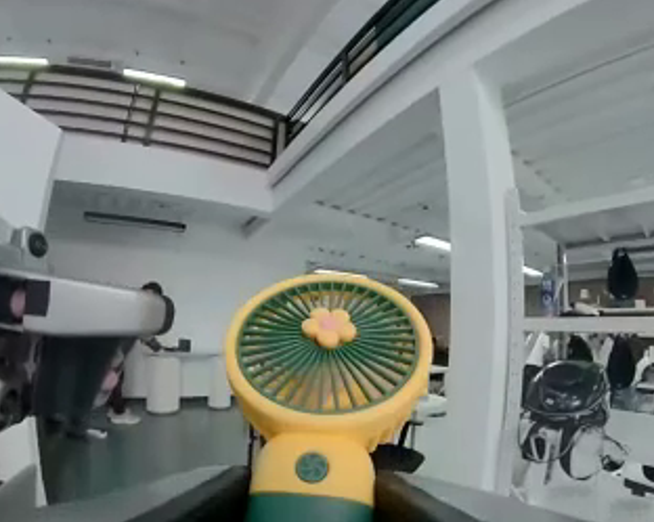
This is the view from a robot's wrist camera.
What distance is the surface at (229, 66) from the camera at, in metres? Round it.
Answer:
5.63 m
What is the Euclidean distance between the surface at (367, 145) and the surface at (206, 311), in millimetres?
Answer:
3170 mm
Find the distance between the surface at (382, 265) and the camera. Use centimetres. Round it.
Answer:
610 cm
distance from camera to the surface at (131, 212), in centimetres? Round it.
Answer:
380 cm
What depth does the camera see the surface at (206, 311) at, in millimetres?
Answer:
4220 mm
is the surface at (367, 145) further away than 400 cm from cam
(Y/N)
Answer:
N
